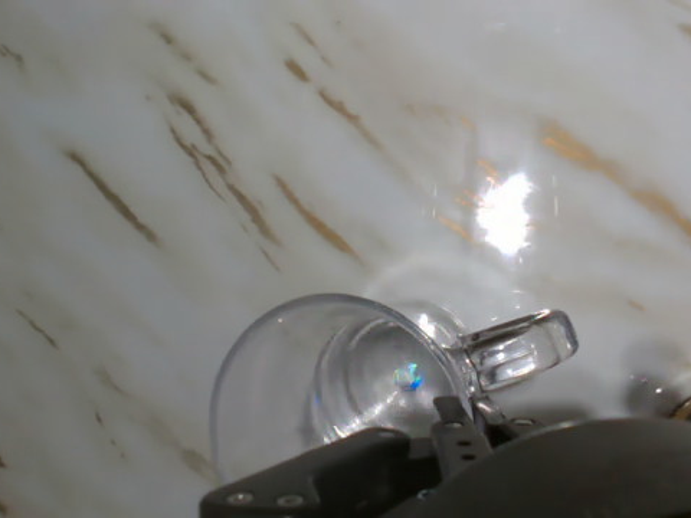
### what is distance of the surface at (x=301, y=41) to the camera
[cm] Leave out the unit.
40.1

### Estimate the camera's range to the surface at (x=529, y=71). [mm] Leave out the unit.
375

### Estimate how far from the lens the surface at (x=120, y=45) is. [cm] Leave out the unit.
42.2

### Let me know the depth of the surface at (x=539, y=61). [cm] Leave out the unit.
37.4

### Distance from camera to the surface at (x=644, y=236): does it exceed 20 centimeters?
Yes

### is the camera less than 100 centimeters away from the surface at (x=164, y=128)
Yes

